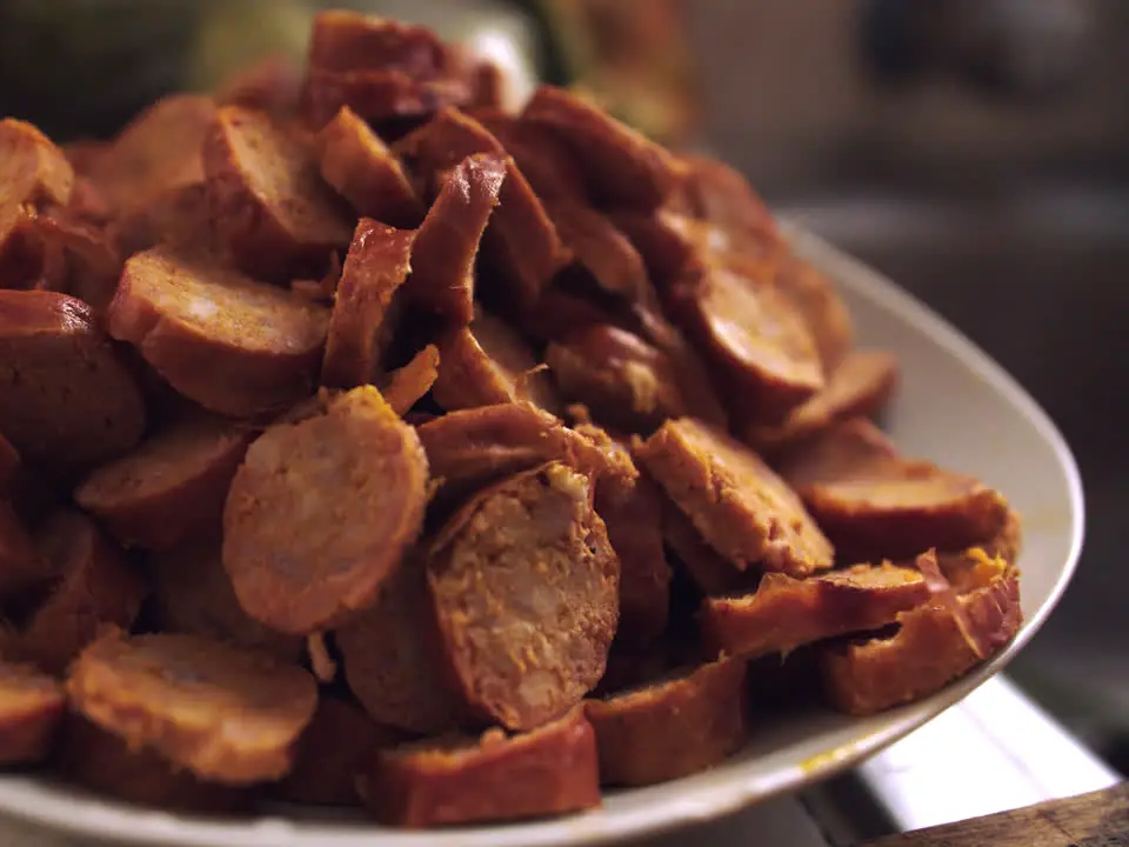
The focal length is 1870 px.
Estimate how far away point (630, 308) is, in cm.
30.9
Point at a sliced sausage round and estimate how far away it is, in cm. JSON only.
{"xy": [526, 597], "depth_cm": 26.1}
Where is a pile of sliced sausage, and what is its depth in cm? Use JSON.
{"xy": [358, 465], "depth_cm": 25.6}
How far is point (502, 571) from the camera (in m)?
0.260
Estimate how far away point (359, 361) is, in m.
0.266
